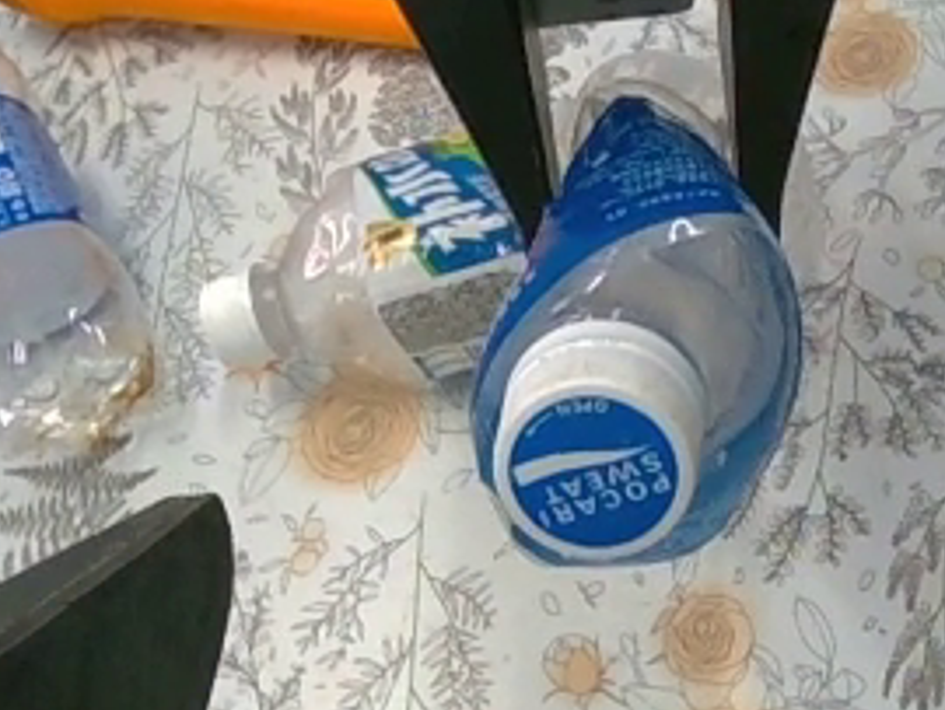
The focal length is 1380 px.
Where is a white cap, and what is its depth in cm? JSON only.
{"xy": [607, 410], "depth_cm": 19.2}
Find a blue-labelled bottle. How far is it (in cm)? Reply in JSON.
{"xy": [645, 355], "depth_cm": 20.0}
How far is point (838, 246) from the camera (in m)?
0.450
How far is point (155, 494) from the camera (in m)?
0.461
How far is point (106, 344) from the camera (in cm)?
46.2
